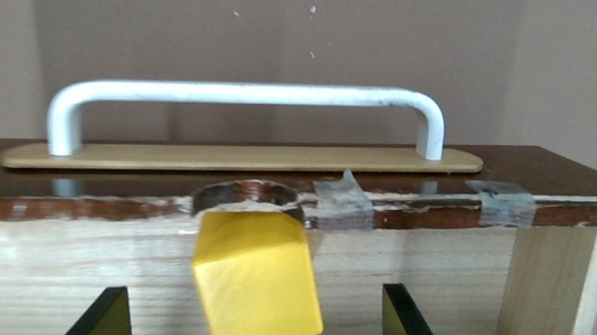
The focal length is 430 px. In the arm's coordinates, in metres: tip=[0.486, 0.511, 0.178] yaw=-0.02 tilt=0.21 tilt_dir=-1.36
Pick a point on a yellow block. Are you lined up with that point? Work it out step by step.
Yellow block: pixel (254, 275)
Where the gripper would land: (256, 279)
Offset right in the image ~ -0.001 m
Offset up in the image ~ 0.001 m
Image right, in the arm's axes = (cos(yaw), sin(yaw)) = (cos(-0.02), sin(-0.02)) = (1.000, -0.020)
Image up, in the arm's axes = (-sin(yaw), cos(yaw)) = (0.020, 1.000)
Move = offset right * image right + offset up * image up = -0.001 * (1.000, -0.020) + 0.001 * (0.020, 1.000) = (-0.001, 0.001) m
New position = tip + move = (0.486, 0.511) + (-0.001, 0.001) = (0.485, 0.512) m
Length of the move = sqrt((-0.001)**2 + 0.001**2) = 0.001 m
Lined up (within 0.02 m)? 0.001 < 0.02, so yes
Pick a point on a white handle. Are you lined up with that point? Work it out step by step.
White handle: pixel (64, 121)
Where the gripper would land: (256, 279)
Offset right in the image ~ -0.074 m
Offset up in the image ~ 0.062 m
Image right, in the arm's axes = (cos(yaw), sin(yaw)) = (cos(-0.02), sin(-0.02)) = (1.000, -0.020)
Image up, in the arm's axes = (-sin(yaw), cos(yaw)) = (0.020, 1.000)
Move = offset right * image right + offset up * image up = -0.074 * (1.000, -0.020) + 0.062 * (0.020, 1.000) = (-0.073, 0.063) m
New position = tip + move = (0.486, 0.511) + (-0.073, 0.063) = (0.413, 0.574) m
Length of the move = sqrt((-0.073)**2 + 0.063**2) = 0.096 m
Lined up (within 0.02 m)? 0.096 >= 0.02, so no
